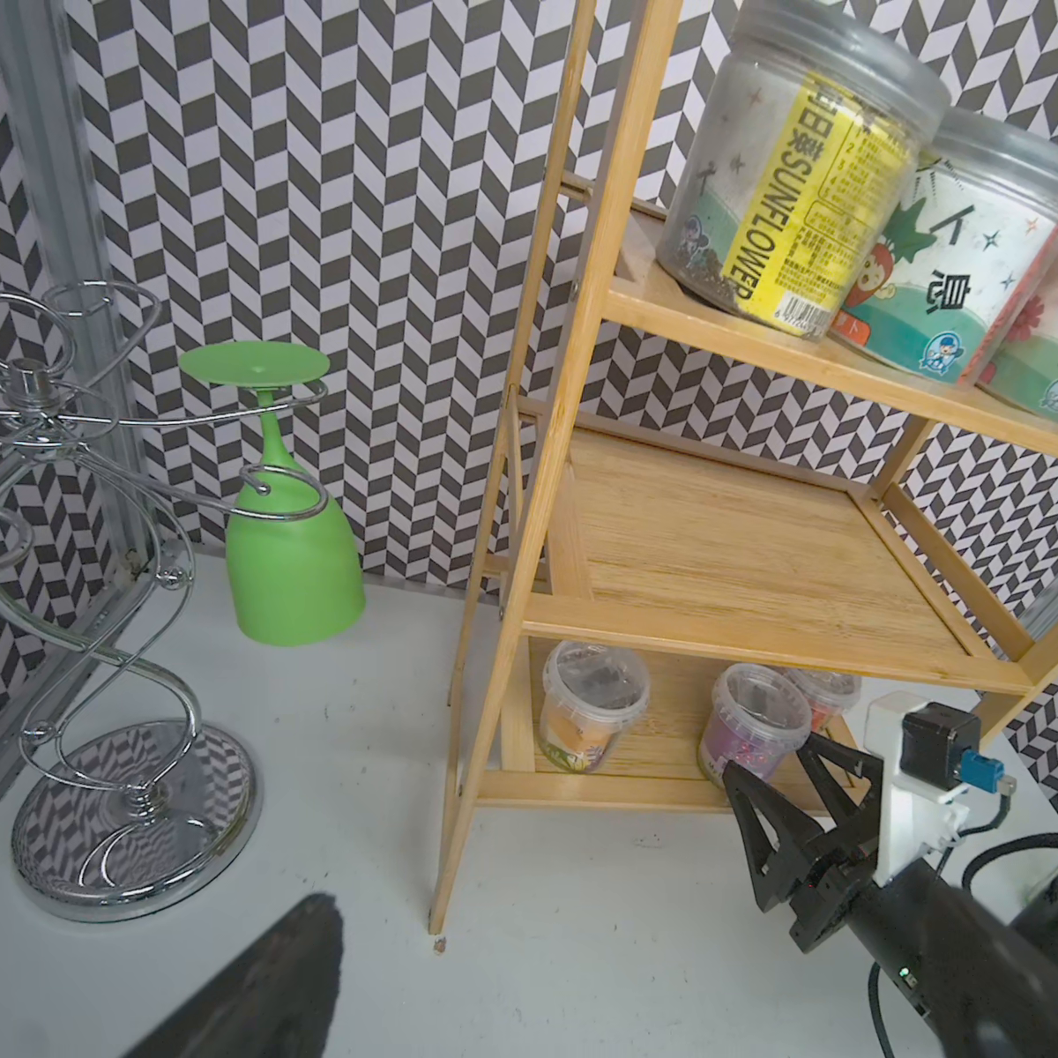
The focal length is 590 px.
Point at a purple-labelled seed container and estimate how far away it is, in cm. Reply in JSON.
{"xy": [761, 711], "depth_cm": 43.2}
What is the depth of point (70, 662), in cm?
54.2
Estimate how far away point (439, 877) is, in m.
0.451
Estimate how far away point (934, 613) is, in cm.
40.5
